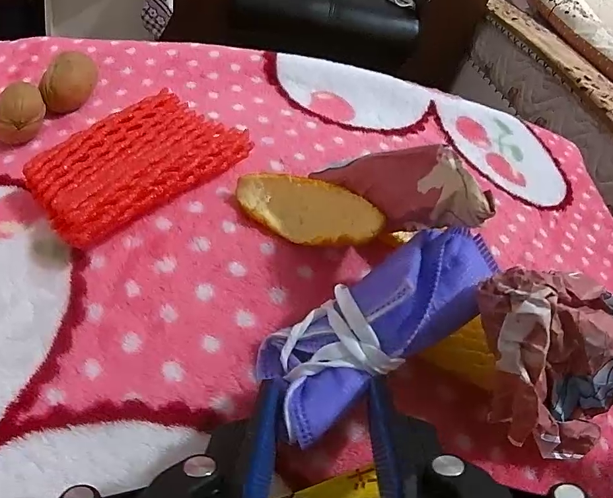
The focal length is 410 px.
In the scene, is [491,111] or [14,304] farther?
[491,111]

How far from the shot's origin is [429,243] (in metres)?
0.139

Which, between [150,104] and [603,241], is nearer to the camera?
[150,104]

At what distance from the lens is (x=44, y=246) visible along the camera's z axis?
0.139m

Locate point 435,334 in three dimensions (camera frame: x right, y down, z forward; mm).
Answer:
(42, 27, 126)

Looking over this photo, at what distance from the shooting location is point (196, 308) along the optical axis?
0.459 ft

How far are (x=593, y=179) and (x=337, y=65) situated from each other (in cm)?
68.7

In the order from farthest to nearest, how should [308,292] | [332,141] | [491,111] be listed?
[491,111] → [332,141] → [308,292]

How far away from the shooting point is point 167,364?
124mm

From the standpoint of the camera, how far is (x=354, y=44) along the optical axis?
1.058m

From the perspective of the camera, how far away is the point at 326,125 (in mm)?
234

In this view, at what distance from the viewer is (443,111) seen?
0.277 m

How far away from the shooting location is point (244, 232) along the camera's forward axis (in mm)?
167

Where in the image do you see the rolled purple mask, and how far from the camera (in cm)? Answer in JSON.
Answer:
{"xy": [388, 313], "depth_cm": 12.2}

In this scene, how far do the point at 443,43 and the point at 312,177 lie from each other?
3.756 ft

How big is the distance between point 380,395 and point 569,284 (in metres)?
0.082

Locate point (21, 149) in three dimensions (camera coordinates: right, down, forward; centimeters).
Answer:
(-14.7, -5.5, 16.8)

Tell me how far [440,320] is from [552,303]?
38 millimetres
